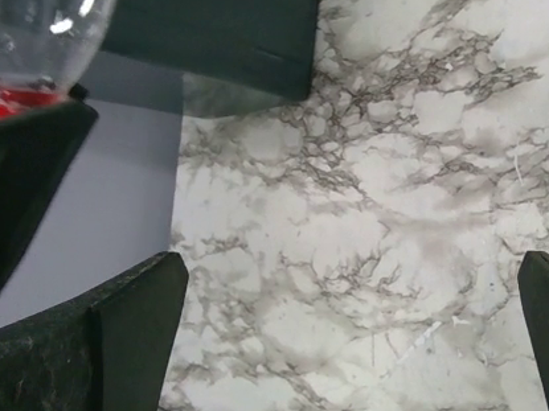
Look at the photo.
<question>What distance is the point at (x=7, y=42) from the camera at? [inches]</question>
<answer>9.5 inches.</answer>
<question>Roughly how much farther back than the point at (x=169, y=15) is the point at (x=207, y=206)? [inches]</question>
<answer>10.5 inches.</answer>
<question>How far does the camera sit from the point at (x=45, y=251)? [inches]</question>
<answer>31.1 inches.</answer>
